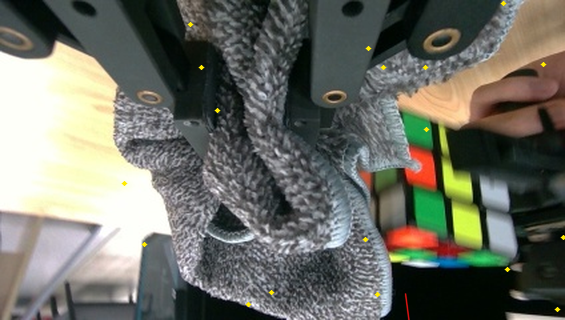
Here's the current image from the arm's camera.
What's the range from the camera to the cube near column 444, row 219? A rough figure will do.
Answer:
The camera sees the cube near column 444, row 219 at a depth of 11 cm.
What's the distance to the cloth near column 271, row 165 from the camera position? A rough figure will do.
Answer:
The camera is separated from the cloth near column 271, row 165 by 8 cm.
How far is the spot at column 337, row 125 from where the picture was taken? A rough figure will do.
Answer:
Relative to the camera, the spot at column 337, row 125 sits at a depth of 10 cm.
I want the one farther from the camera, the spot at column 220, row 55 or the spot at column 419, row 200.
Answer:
Between the spot at column 220, row 55 and the spot at column 419, row 200, the object deeper in the scene is the spot at column 419, row 200.
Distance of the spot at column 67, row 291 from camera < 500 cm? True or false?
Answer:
True.
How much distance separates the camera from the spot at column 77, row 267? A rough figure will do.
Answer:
The spot at column 77, row 267 is at a depth of 222 cm.
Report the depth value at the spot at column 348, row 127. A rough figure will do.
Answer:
Relative to the camera, the spot at column 348, row 127 sits at a depth of 11 cm.
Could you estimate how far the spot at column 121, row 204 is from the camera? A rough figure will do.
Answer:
Measured from the camera, the spot at column 121, row 204 is 41 cm away.
